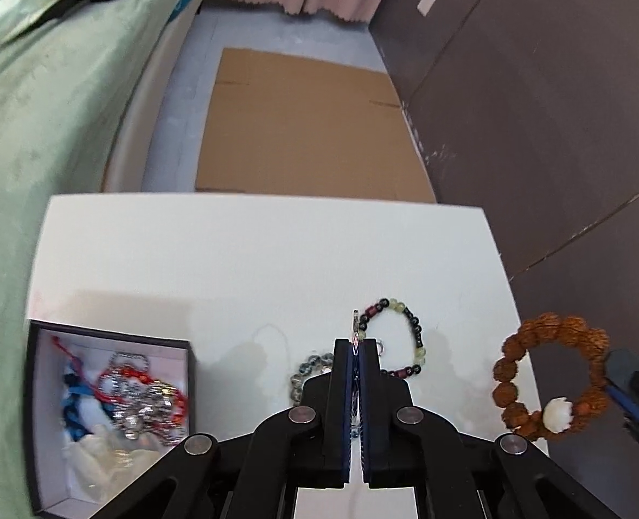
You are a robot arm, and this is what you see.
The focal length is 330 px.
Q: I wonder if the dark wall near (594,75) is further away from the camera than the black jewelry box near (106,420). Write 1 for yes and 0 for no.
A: 1
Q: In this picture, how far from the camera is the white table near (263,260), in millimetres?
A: 252 millimetres.
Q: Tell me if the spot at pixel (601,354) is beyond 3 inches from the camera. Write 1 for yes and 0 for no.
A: 1
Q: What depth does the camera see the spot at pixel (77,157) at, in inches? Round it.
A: 11 inches.
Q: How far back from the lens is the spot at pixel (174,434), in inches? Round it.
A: 7 inches.
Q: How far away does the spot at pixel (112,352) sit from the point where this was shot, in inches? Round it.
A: 7 inches.
